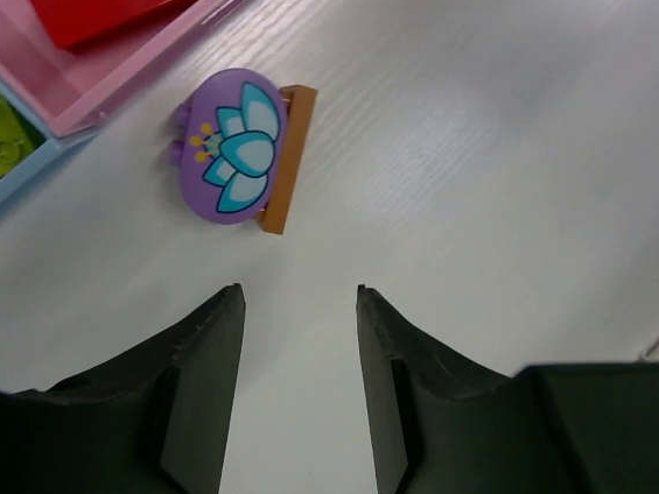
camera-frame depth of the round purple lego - 18 cm
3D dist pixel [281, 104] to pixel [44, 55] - 10 cm
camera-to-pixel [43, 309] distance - 21 cm
